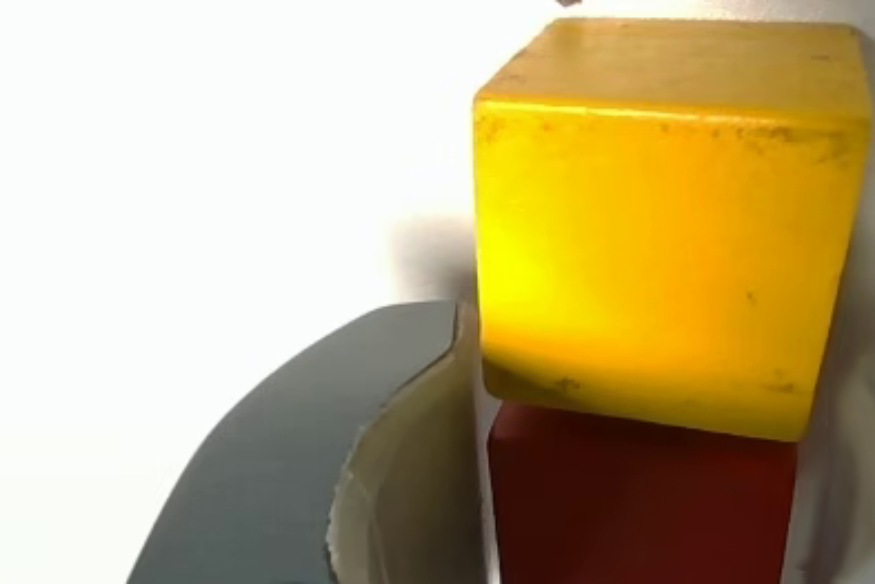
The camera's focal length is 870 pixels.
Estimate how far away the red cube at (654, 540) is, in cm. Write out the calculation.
True span: about 3.8 cm
Edge pixels: (497, 518), (783, 559)
Span in pixels = sqrt((783 - 497)^2 + (559 - 518)^2) = 289 px
Distance = focal length * true span / span in pixels = 870 * 3.8 / 289 = 11.4 cm
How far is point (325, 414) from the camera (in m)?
0.096
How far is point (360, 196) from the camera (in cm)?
14.9
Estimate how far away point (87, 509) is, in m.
0.229
